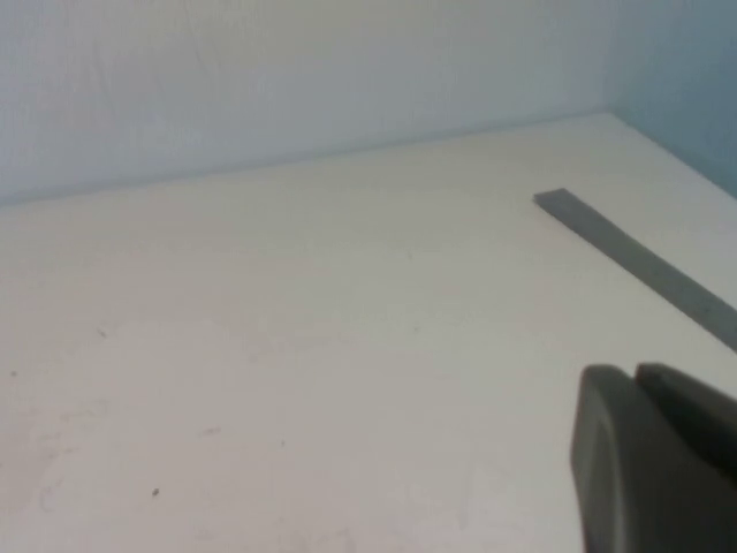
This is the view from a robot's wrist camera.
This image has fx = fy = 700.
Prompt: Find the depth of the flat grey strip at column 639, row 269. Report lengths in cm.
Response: Approximately 50.3 cm.

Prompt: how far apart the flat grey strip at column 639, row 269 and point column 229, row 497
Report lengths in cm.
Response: Approximately 32.7 cm.

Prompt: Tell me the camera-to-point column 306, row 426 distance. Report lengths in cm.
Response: Approximately 38.8 cm.

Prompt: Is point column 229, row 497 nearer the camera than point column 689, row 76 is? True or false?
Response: True.

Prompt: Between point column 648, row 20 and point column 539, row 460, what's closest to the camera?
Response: Point column 539, row 460.

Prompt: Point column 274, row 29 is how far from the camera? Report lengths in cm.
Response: Approximately 57.7 cm.

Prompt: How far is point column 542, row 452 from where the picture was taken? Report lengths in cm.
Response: Approximately 35.5 cm.

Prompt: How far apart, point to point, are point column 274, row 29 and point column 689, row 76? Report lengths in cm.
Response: Approximately 42.1 cm.

